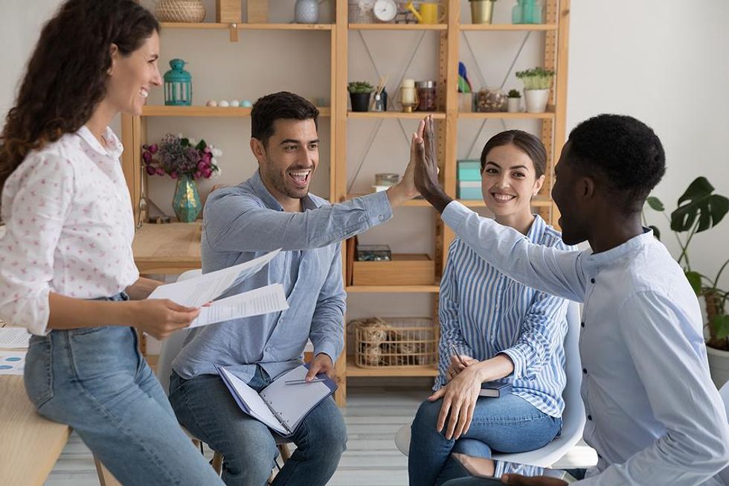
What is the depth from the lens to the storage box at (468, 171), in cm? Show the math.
Edge pixels: (456, 170), (480, 170)
True span parallel to the image plane ≈ 10.7 cm
Span in pixels = 480 - 456 = 24 px
Focal length ≈ 860 px
Distance = focal length · true span / span in pixels = 860 · 10.7 / 24 = 383.4 cm
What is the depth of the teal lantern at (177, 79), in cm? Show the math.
Edge pixels: (176, 58), (178, 106)
True span parallel to the image plane ≈ 21.0 cm
Span in pixels = √((178 - 176)² + (106 - 58)²) = 48 px
Distance = focal length · true span / span in pixels = 860 · 21.0 / 48 = 376.2 cm
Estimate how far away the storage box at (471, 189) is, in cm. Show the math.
Edge pixels: (457, 190), (481, 190)
True span parallel to the image plane ≈ 11.0 cm
Span in pixels = 481 - 457 = 24 px
Distance = focal length · true span / span in pixels = 860 · 11.0 / 24 = 394.2 cm
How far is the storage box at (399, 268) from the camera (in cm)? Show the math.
Edge pixels: (352, 270), (435, 269)
True span parallel to the image plane ≈ 37.5 cm
Span in pixels = √((435 - 352)² + (270 - 269)²) = 83 px
Distance = focal length · true span / span in pixels = 860 · 37.5 / 83 = 388.6 cm
